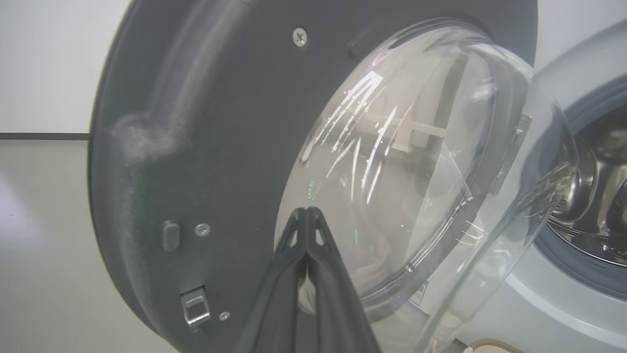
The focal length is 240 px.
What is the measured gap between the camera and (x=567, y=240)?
34.1 centimetres

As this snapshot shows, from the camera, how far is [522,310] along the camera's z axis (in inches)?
15.67

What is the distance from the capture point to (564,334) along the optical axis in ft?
1.196

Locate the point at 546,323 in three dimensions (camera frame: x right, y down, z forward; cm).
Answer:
(38.8, 25.7, 37.9)

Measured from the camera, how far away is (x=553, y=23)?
0.825 ft

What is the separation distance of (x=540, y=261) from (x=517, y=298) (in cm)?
8.2

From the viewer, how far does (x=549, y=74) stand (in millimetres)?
275

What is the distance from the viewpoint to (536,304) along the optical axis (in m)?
0.382

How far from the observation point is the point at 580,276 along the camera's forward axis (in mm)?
338

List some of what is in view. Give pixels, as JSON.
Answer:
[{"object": "wide-open washing machine door", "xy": [205, 123]}]

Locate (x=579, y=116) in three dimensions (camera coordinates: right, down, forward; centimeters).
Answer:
(31.6, -6.3, 27.2)

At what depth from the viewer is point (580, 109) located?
0.888 ft

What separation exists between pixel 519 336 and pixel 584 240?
21.0 cm
